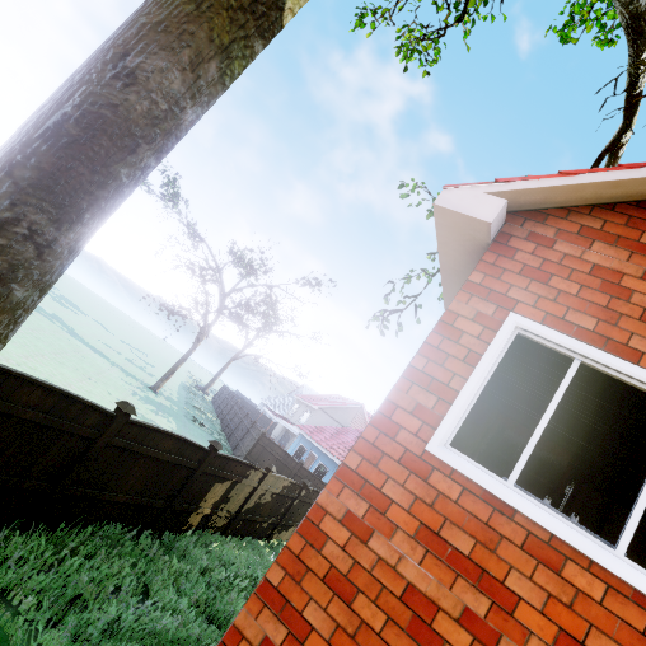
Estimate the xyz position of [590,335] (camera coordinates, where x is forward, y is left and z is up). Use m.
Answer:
(3.14, -2.18, -0.10)

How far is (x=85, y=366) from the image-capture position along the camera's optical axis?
2165 centimetres

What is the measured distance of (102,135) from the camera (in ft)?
6.53

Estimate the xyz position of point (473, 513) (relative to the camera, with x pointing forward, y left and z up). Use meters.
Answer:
(2.82, -1.09, -1.37)

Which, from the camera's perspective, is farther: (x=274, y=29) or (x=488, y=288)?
(x=488, y=288)

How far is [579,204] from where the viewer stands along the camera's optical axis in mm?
3701

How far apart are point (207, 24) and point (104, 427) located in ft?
22.9

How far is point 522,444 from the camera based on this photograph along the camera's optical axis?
16.9 feet

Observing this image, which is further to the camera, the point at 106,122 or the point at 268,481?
the point at 268,481

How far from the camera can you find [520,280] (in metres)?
3.56

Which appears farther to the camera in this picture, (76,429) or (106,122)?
(76,429)

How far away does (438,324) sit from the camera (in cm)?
361

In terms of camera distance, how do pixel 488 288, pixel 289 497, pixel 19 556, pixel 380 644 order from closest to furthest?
pixel 380 644
pixel 488 288
pixel 19 556
pixel 289 497

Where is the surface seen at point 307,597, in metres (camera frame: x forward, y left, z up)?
(2.92, 0.10, -1.98)

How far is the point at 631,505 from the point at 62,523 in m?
9.36

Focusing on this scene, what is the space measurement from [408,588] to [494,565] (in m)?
0.60

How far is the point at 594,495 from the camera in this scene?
24.3 feet

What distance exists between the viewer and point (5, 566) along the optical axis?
5.98 meters

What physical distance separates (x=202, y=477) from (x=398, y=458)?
8.26m

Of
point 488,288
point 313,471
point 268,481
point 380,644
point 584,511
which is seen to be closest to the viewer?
point 380,644

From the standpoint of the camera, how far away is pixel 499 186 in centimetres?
377

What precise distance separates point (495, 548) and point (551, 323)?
71.4 inches

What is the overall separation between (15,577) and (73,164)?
22.6 ft
